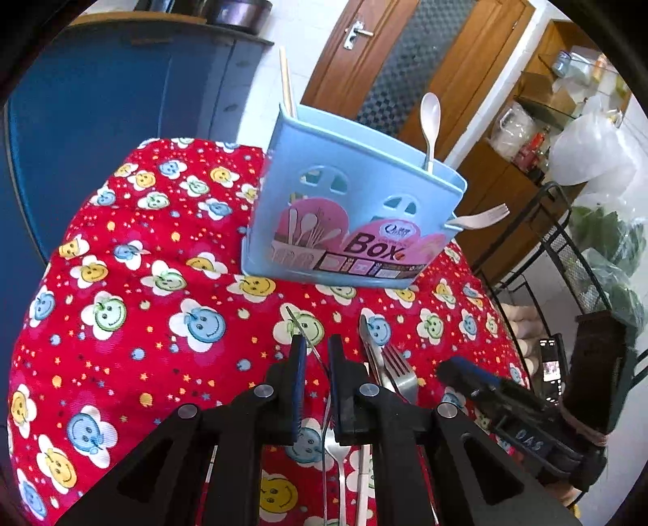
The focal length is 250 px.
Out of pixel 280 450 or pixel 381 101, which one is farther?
pixel 381 101

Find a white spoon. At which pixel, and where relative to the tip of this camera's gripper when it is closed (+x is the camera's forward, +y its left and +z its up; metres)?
(430, 117), offset (0.063, -0.111, 0.193)

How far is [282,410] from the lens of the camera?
7.2 centimetres

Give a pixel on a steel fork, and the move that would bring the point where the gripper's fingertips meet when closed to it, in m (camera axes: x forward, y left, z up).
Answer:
(399, 368), offset (0.070, -0.070, -0.045)

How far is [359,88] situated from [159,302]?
1327 mm

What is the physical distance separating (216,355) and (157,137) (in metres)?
0.730

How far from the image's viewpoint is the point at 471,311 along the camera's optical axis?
28.3cm

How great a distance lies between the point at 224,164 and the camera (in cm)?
30.8

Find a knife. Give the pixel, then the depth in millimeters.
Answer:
(373, 344), 208 millimeters

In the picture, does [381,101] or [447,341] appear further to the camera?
[381,101]

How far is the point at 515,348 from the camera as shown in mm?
351

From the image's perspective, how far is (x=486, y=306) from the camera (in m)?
0.316

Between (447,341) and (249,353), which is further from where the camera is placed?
(447,341)

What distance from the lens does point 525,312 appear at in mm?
455

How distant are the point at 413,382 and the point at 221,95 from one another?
1.151m

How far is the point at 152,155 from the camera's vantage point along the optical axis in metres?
0.271

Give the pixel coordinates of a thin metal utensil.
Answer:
[299,328]

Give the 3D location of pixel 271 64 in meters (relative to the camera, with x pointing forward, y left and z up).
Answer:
(0.931, 0.249, 1.107)

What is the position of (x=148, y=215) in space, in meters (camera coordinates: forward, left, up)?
(0.207, 0.174, 0.064)

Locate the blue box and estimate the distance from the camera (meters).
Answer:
[352,211], 0.167 meters

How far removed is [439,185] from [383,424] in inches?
6.38

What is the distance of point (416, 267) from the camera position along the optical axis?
243 mm

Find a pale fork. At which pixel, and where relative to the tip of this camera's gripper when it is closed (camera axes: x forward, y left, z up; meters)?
(481, 216), offset (0.078, -0.164, 0.096)
